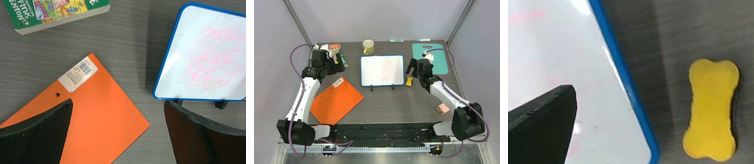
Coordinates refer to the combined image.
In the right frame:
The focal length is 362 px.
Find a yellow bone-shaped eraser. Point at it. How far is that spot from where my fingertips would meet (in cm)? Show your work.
Where the fingertips would meet: at (677, 94), depth ≈ 14.9 cm
Yellow bone-shaped eraser: at (711, 109), depth ≈ 26.3 cm
Forward = object depth - fingertip depth = 26.3 - 14.9 = 11.4 cm
Right of the fingertips ≈ 2.3 cm
Down from the fingertips ≈ 2.5 cm
Total distance = sqrt(forward^2 + right^2 + down^2) = sqrt(11.4^2 + 2.3^2 + 2.5^2) = 11.9 cm
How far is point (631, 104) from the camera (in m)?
0.24
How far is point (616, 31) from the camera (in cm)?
31.0
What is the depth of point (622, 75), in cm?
23.2
